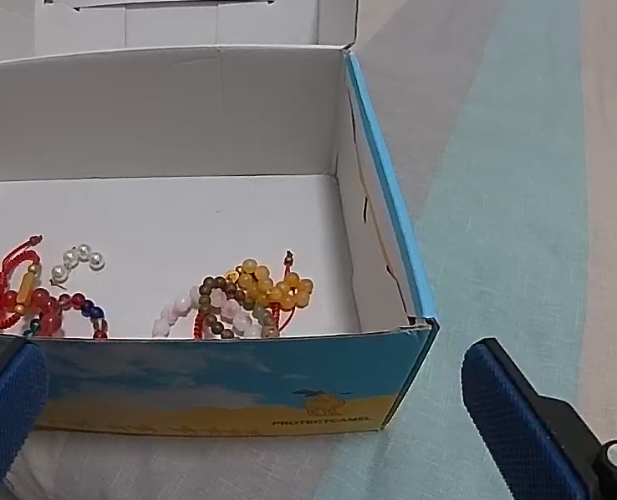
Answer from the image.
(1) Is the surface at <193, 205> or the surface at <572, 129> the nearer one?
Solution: surface at <193, 205>
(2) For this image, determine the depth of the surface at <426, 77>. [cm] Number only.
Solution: 57.6
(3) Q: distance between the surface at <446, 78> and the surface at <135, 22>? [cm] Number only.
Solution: 37.4
